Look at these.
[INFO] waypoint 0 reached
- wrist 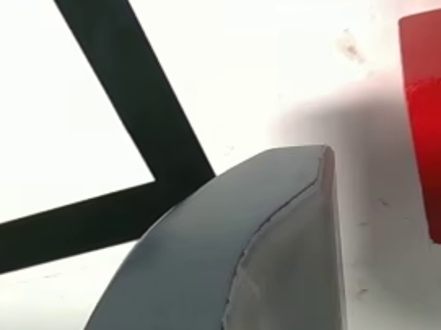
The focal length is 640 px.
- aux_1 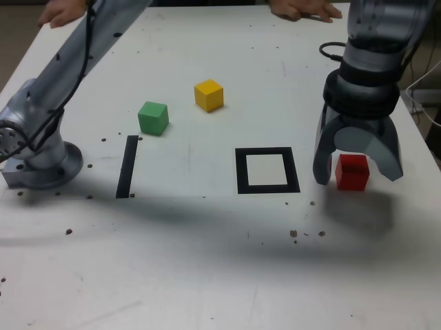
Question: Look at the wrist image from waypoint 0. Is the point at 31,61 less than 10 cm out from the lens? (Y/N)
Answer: N.

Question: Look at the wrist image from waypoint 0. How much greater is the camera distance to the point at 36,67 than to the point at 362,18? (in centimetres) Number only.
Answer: 2.6

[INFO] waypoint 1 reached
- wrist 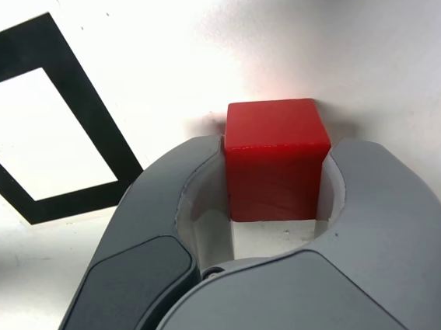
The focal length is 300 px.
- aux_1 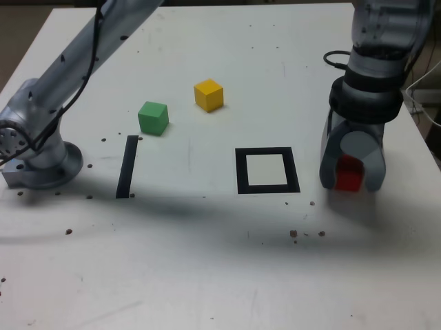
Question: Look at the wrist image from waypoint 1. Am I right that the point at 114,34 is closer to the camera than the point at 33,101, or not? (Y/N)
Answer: Y.

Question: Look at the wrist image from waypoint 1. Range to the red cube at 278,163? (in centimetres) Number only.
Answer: 11.1

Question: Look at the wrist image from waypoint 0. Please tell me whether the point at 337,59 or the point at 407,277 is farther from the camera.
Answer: point at 407,277

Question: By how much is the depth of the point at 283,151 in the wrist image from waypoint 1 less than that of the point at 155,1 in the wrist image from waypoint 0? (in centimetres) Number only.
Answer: 5.5

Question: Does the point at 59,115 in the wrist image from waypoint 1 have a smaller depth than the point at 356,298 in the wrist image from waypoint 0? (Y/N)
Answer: Y.

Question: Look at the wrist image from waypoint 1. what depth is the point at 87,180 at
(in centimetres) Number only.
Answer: 18.0

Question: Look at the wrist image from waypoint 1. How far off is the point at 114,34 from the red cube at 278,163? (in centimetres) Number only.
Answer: 8.8

